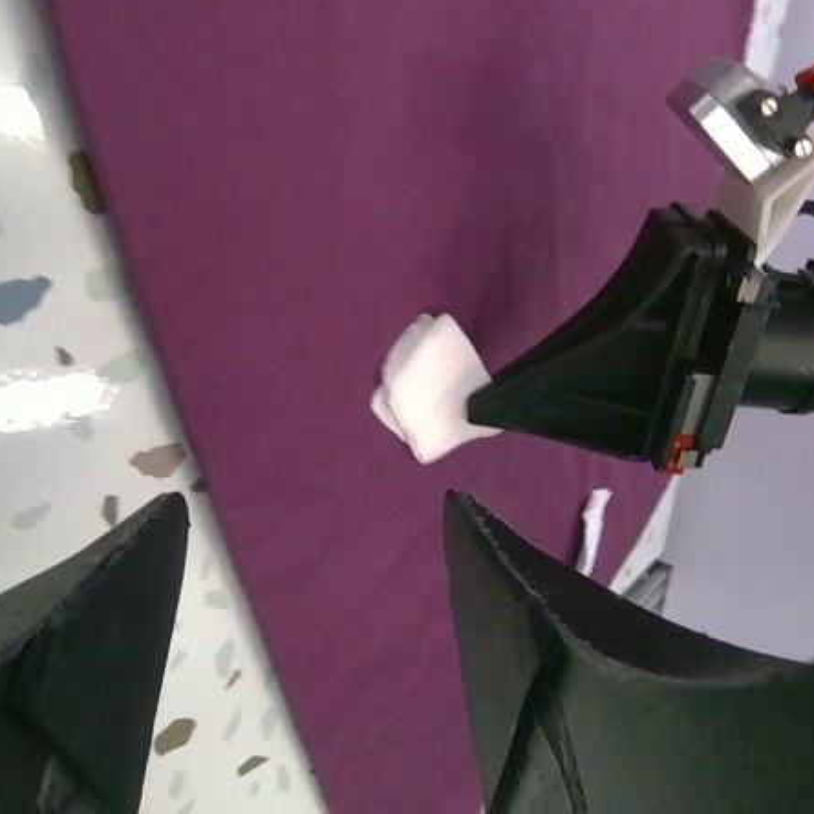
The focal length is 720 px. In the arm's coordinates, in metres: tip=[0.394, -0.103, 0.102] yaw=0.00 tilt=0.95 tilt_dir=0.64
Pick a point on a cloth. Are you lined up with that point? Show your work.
Cloth: pixel (350, 136)
Spot straight below the gripper: (86, 396)
Error right in the image ≈ 0.109 m
Error up in the image ≈ 0.072 m
Image right, in the arm's axes = (cos(yaw), sin(yaw)) = (cos(0.00), sin(0.00)) = (1.000, 0.000)
Image up, in the arm's axes = (-sin(yaw), cos(yaw)) = (0.000, 1.000)
Move = error right × image right + error up × image up = 0.109 × (1.000, 0.000) + 0.072 × (0.000, 1.000) = (0.109, 0.072) m
Goal = tip + move = (0.394, -0.103) + (0.109, 0.072) = (0.503, -0.031) m
Distance to move = √(0.109² + 0.072²) = 0.131 m
Lined up (within 0.02 m)? 0.131 ≥ 0.02, so no
